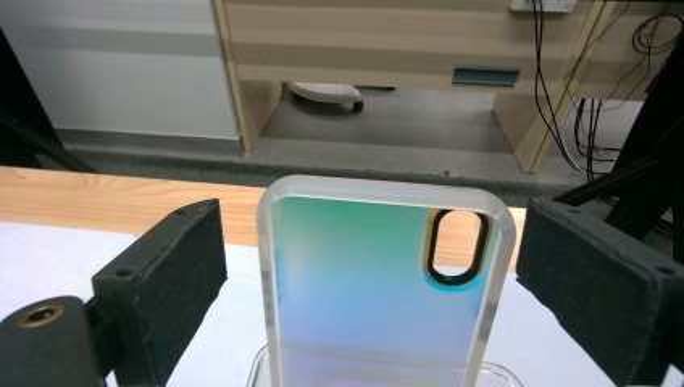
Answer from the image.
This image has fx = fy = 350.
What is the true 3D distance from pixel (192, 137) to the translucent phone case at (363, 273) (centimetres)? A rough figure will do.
152
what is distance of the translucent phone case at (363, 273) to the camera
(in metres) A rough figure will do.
0.11
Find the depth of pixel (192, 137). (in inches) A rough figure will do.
58
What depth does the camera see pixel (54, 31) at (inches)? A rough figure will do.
49
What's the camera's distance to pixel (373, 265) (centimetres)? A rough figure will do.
11
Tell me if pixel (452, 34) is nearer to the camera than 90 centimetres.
No
